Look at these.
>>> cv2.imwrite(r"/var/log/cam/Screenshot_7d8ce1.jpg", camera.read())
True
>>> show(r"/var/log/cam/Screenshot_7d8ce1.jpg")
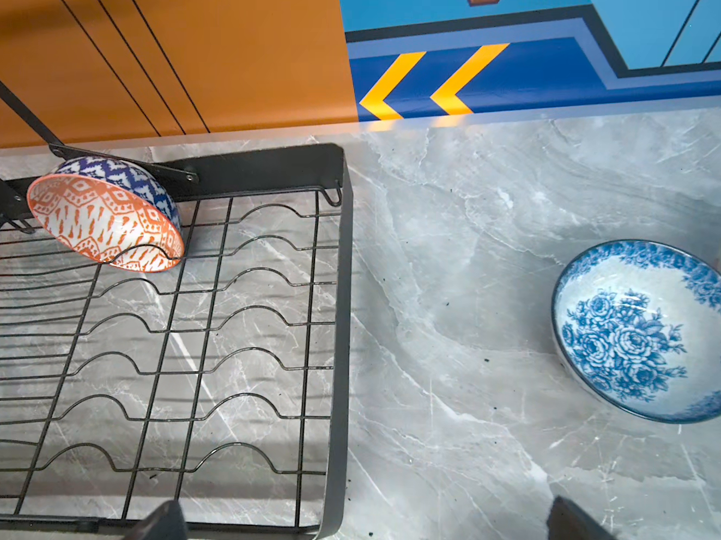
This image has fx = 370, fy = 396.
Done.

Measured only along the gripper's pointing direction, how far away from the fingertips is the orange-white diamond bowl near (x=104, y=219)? 0.278 meters
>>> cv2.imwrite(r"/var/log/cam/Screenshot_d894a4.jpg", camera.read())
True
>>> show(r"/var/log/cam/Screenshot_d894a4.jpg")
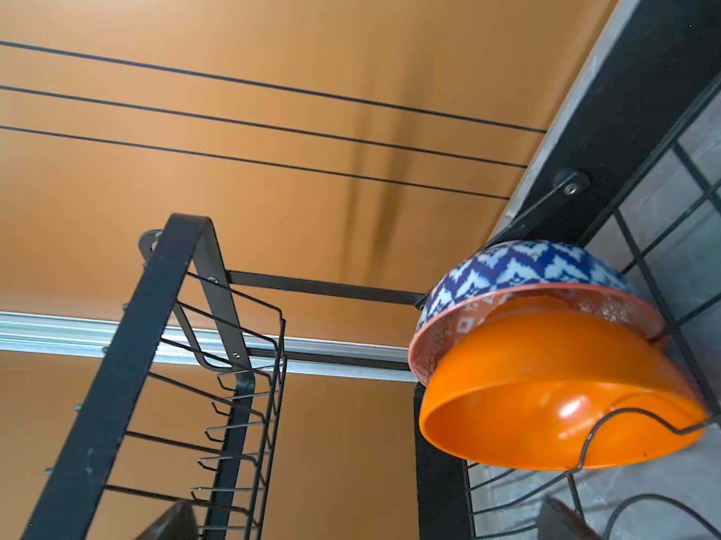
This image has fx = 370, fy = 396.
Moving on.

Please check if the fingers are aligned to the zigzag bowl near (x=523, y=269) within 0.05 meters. No
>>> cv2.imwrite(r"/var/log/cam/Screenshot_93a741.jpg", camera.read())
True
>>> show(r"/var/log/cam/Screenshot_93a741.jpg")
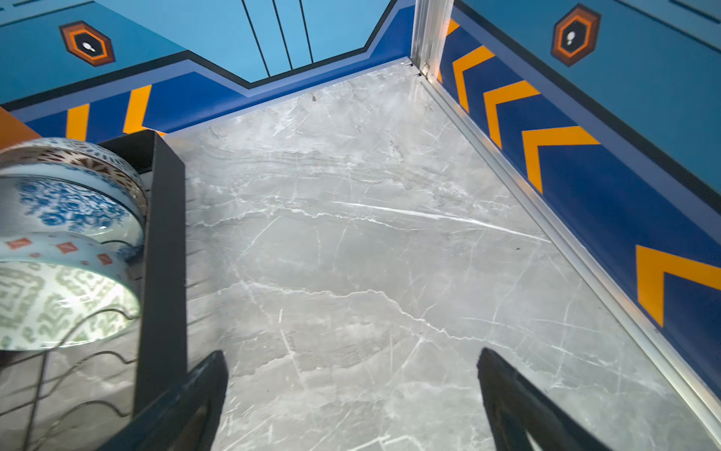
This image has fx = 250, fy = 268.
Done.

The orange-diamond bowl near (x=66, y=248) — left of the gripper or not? Yes
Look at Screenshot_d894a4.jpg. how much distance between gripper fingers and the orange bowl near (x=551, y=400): 0.150 meters
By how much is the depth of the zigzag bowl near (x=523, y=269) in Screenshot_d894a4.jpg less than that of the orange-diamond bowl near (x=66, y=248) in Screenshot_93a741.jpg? 0.030 meters
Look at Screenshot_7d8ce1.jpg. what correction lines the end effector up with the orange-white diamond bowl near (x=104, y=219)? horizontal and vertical Left 0.236 meters, then up 0.005 meters
